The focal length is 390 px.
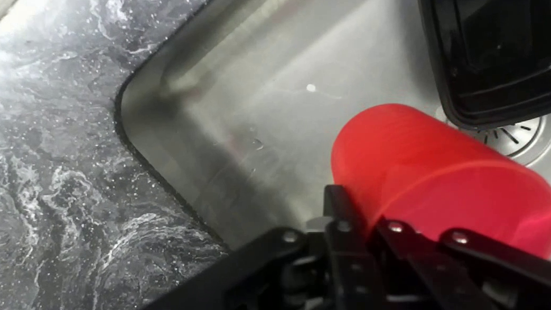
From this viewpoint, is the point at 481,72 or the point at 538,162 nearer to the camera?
the point at 481,72

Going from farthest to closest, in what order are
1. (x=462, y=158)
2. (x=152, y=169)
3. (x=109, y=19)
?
(x=152, y=169) → (x=109, y=19) → (x=462, y=158)

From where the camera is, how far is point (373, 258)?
0.337 feet

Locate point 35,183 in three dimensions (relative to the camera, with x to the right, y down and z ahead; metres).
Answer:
(-0.197, 0.024, 0.320)

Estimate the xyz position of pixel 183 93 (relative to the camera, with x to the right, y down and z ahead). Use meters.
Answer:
(-0.097, -0.065, 0.412)

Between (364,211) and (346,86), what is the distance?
0.291 meters

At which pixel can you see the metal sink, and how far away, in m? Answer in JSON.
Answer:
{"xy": [260, 114], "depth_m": 0.432}

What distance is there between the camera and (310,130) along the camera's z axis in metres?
0.437

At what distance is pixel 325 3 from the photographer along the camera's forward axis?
0.389 m

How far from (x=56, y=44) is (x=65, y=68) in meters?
0.017

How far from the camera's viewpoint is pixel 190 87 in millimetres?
412

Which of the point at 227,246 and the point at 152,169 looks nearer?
the point at 152,169

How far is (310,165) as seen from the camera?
453 mm

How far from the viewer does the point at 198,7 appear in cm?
26.3

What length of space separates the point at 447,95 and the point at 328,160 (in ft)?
0.471

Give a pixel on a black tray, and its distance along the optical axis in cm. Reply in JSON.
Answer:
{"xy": [513, 36], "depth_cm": 39.0}

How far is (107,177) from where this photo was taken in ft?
1.033

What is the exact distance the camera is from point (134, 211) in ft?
1.066

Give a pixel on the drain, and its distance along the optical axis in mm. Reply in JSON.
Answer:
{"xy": [510, 139], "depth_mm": 426}

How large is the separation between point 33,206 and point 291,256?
11.81 inches
